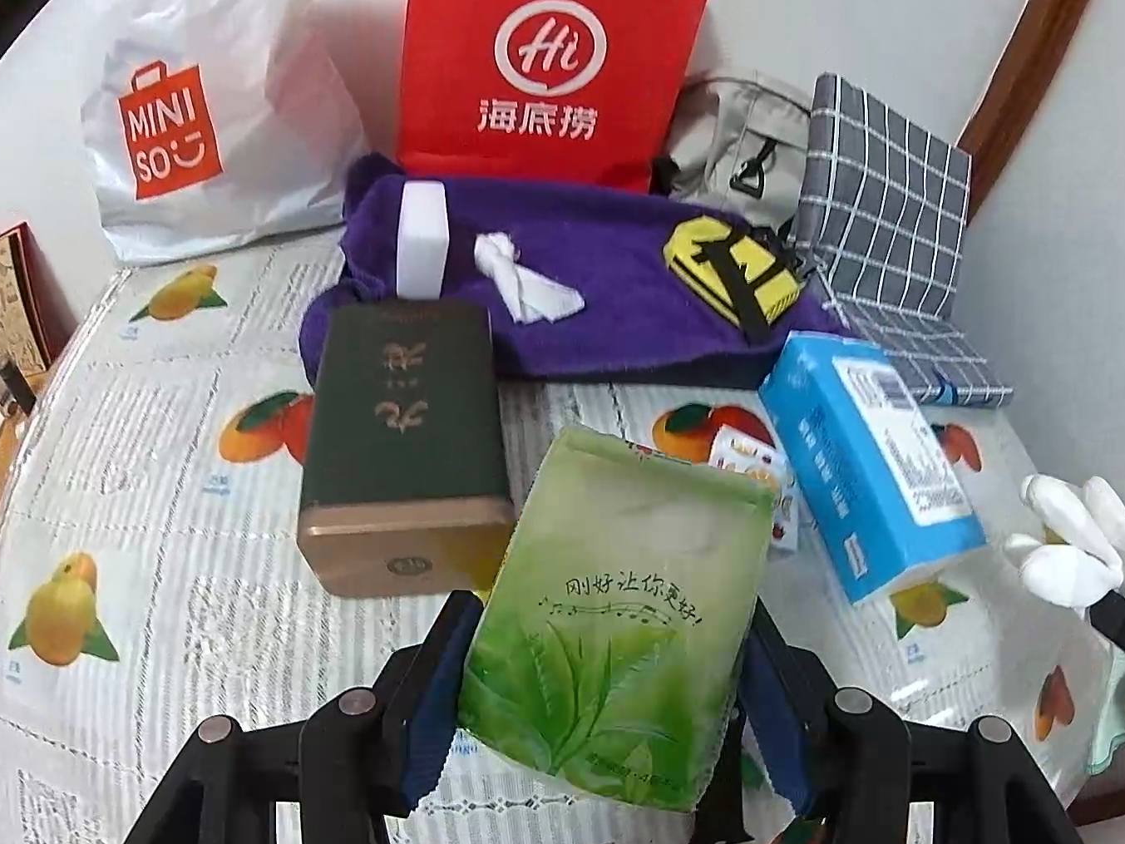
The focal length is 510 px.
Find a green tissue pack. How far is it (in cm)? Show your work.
Pixel: (604, 657)
Edges: (496, 582), (739, 656)
Apparent size = √((739 - 496)² + (656 - 582)²) = 254 px
Actual size ≈ 5.2 cm
Distance from the camera = focal length · actual size / apparent size = 510 · 5.2 / 254 = 10.4 cm
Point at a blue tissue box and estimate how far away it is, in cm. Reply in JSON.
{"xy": [891, 510], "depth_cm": 22.8}
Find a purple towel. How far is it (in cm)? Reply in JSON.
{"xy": [600, 240], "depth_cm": 39.7}
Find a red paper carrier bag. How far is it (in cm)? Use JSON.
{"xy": [550, 34], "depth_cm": 27.8}
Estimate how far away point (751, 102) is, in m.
0.362
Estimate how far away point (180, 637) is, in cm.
16.1
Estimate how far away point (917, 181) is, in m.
0.394
